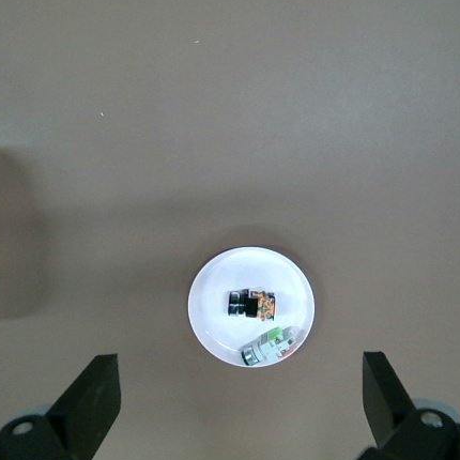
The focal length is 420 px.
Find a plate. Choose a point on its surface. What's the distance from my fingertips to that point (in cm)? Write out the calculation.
Where the fingertips would meet: pixel (240, 361), depth ≈ 16.4 cm
Plate: pixel (240, 267), depth ≈ 60.8 cm
Ahead = object depth - fingertip depth = 60.8 - 16.4 = 44.4 cm
Right of the fingertips ≈ -2.9 cm
Down from the fingertips ≈ 2.5 cm
Total distance = √(ahead² + right² + down²) = √(44.4² + (-2.9)² + 2.5²) = 44.6 cm
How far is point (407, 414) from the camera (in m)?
0.111
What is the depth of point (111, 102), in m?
0.580
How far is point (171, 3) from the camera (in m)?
0.558
